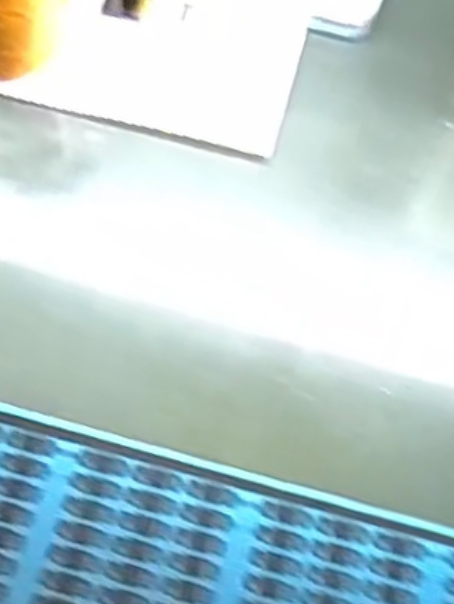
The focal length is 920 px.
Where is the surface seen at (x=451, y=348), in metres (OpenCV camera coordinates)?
(0.124, 0.025, 0.521)

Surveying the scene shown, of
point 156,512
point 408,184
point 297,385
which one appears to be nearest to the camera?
point 156,512

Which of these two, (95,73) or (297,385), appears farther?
(95,73)

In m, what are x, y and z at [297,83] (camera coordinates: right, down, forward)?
(0.044, -0.136, 0.574)

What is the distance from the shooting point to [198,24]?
0.589 meters

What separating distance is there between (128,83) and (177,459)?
24.2 centimetres

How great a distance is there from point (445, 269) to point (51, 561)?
0.277 meters

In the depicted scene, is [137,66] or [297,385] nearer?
[297,385]

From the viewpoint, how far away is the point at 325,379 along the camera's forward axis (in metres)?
0.503

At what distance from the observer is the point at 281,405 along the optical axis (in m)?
0.503

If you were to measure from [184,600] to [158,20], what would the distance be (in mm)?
355

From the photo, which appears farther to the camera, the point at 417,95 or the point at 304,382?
the point at 417,95

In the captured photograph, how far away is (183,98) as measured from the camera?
1.872 ft

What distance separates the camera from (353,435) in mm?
499

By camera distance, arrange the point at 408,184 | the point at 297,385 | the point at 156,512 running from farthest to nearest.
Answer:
the point at 408,184, the point at 297,385, the point at 156,512

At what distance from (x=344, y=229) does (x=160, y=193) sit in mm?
111

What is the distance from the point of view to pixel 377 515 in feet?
1.521

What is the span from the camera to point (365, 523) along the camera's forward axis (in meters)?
0.461

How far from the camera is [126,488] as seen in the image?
0.457m

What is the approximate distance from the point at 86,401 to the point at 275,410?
10.2cm

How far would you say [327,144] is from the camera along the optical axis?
56.4 cm

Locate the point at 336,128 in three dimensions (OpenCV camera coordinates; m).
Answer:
(0.067, -0.107, 0.568)

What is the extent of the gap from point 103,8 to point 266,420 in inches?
11.11
